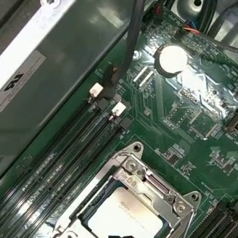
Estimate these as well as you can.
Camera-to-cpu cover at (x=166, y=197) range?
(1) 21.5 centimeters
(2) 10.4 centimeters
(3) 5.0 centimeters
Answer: 1
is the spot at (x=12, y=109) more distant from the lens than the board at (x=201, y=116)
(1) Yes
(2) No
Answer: 2
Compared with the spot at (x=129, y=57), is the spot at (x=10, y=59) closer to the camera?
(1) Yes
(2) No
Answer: 1
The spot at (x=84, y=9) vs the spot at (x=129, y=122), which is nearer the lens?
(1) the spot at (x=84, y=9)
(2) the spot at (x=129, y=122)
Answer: 1
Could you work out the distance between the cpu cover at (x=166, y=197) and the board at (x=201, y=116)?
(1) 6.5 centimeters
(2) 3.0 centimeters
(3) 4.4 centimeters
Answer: 1
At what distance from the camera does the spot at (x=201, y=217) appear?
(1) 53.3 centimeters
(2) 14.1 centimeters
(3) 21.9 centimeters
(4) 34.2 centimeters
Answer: 3
